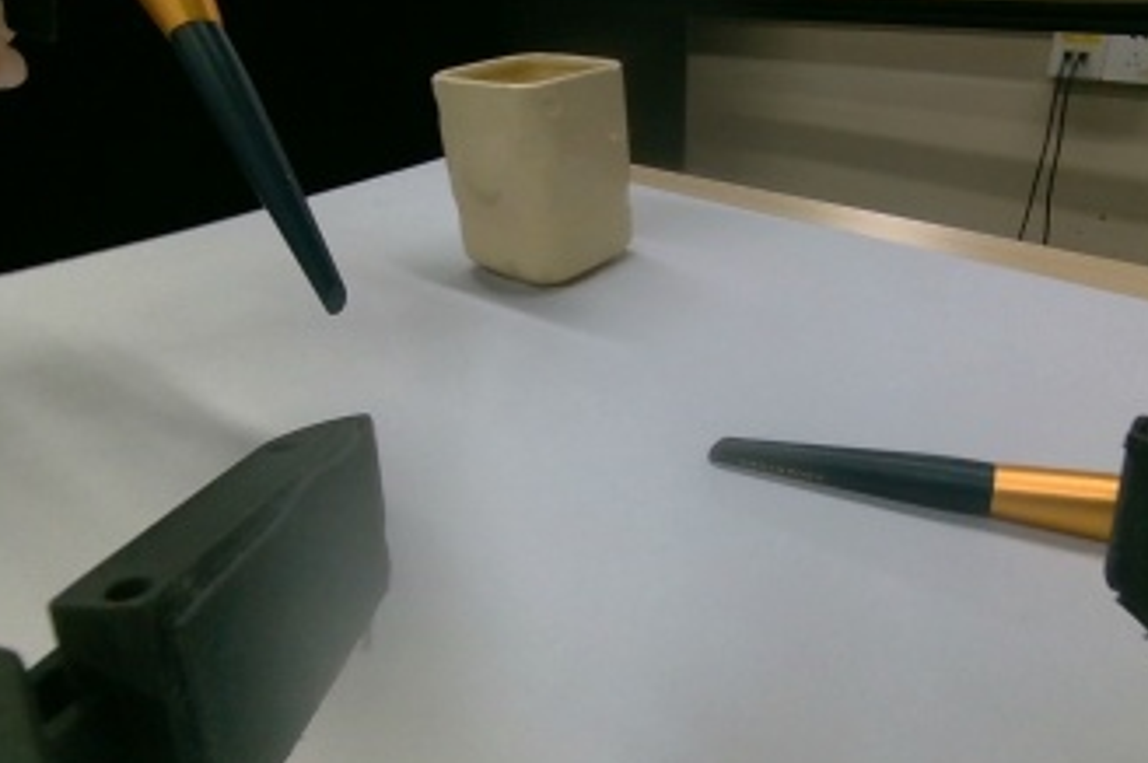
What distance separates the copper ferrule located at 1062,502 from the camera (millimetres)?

236 millimetres

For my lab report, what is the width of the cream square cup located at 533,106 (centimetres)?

9.7 centimetres

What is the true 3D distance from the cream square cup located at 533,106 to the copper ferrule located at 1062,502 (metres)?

0.288 metres

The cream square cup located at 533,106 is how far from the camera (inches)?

14.5 inches

